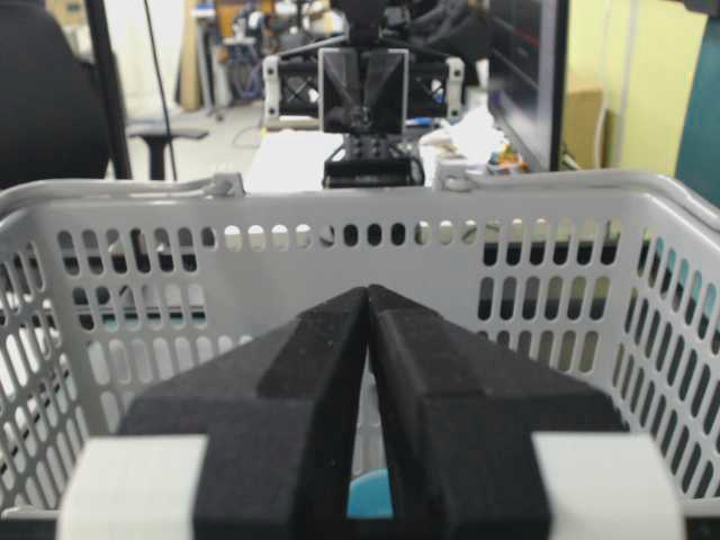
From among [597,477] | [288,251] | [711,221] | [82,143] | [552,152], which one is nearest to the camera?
[597,477]

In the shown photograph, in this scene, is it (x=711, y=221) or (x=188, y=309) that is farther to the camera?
(x=188, y=309)

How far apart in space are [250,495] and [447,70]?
19.07 inches

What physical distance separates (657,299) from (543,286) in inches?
2.56

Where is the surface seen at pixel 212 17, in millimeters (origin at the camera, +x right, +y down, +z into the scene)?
(-814, -1492, 4146)

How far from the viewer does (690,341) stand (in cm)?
36.6

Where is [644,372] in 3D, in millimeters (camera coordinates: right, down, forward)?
(166, 53, 421)

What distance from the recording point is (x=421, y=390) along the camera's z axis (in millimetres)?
88

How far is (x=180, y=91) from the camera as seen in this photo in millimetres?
4200

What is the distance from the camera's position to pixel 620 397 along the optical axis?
0.440 m

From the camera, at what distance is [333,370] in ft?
0.325

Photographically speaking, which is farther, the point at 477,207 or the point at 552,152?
the point at 552,152

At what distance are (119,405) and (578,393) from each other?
0.417 meters

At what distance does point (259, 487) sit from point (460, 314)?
38.4 cm

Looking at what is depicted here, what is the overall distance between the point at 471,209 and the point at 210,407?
13.85 inches

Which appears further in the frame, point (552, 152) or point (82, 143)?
point (82, 143)

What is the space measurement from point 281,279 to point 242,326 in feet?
0.136

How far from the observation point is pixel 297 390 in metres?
0.089

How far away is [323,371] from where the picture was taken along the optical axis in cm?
9.7

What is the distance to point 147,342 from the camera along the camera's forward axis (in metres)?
0.454

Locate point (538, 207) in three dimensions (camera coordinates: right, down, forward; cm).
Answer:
(10.5, -4.2, 42.2)

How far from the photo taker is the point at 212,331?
456mm

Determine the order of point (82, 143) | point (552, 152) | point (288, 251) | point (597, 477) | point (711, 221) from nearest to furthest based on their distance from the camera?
point (597, 477) < point (711, 221) < point (288, 251) < point (552, 152) < point (82, 143)
